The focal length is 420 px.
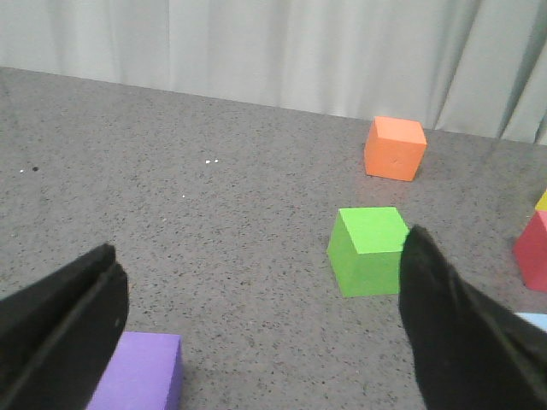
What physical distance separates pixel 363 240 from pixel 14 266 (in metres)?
0.323

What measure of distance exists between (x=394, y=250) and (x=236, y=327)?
0.508 ft

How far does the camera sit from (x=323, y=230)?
476mm

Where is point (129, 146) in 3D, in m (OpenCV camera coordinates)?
(-0.194, -0.053, 0.565)

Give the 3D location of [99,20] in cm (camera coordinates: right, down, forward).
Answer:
(-26.8, -25.5, 64.8)

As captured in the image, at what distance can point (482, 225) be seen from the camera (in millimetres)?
514

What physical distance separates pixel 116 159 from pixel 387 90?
420 mm

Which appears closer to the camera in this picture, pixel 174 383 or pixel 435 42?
pixel 174 383

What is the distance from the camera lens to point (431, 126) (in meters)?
0.699

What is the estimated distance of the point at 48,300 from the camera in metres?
0.071

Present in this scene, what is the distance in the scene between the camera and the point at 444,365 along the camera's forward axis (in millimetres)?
84

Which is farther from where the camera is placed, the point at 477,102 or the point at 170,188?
the point at 477,102

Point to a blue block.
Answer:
(534, 321)

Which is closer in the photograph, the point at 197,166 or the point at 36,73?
the point at 197,166

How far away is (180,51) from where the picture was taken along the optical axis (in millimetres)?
663

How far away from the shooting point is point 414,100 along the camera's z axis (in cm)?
67.4

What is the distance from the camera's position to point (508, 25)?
584 mm

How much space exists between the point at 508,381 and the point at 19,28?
79.6cm
